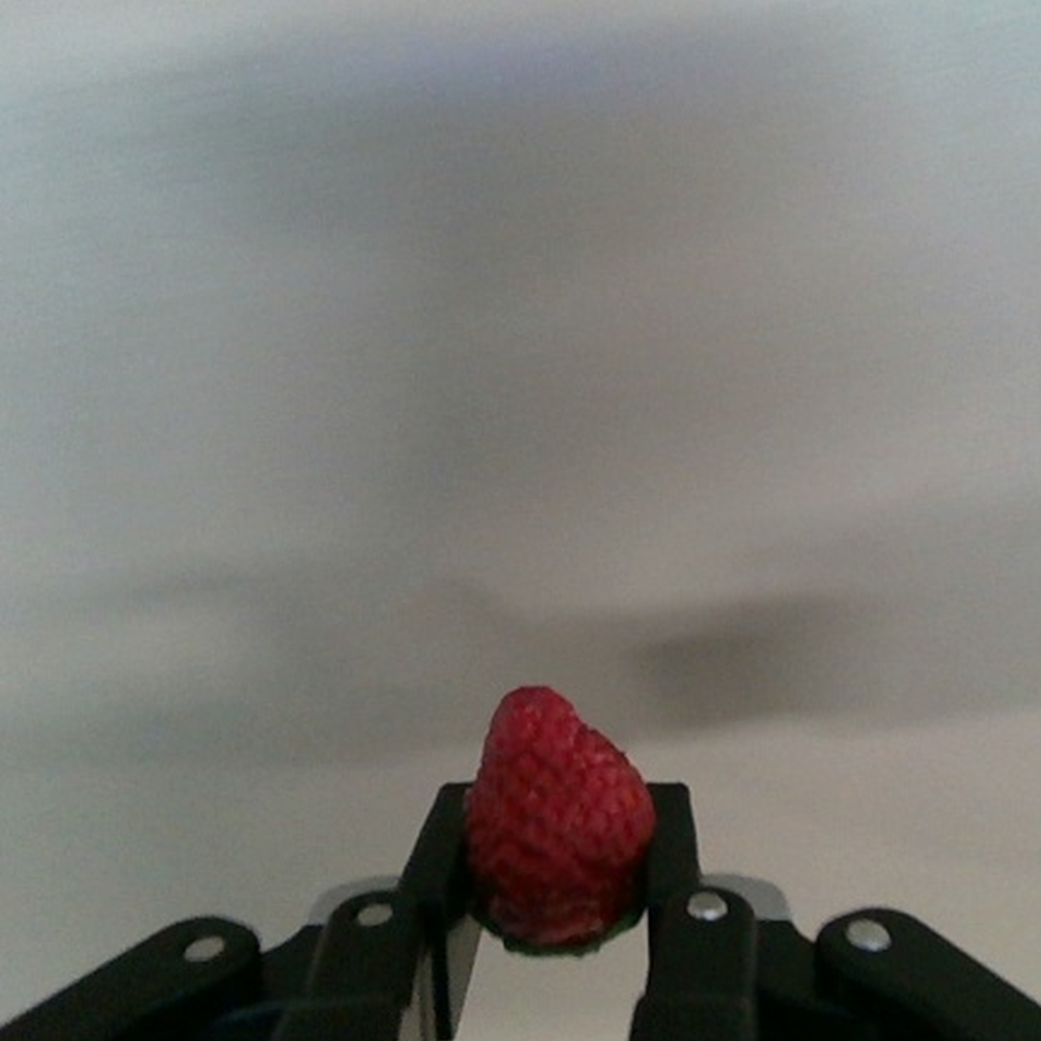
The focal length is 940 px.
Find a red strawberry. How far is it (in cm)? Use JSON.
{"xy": [557, 803], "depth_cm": 13.0}
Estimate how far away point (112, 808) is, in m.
0.23
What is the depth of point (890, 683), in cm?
18.6
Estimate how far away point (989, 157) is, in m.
0.14
